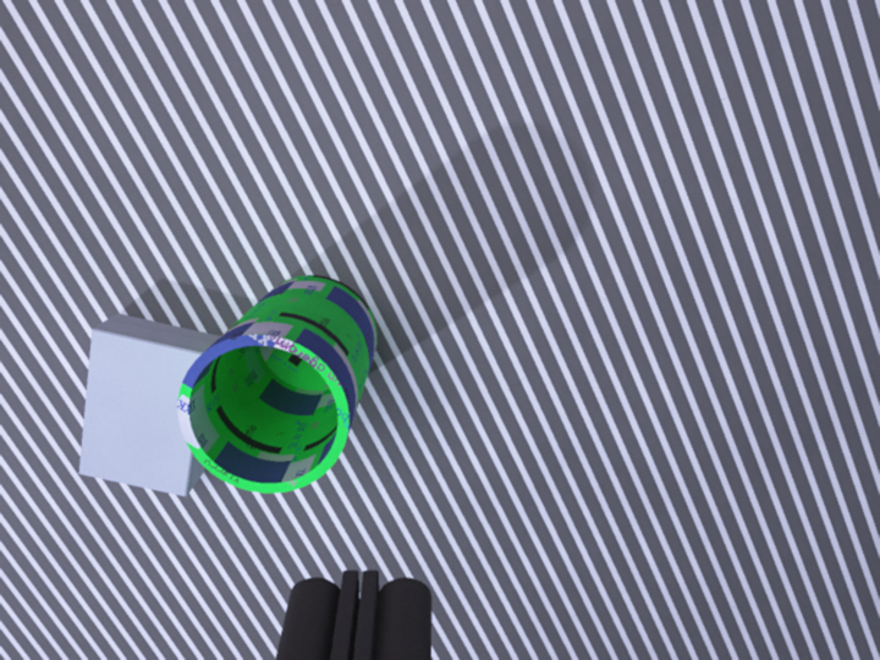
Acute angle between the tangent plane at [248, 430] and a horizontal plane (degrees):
90
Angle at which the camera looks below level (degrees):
73
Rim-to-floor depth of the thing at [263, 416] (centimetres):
10
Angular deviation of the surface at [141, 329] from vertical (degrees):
0
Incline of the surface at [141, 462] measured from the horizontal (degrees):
0
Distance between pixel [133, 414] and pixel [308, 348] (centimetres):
14
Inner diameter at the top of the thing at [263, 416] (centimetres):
6
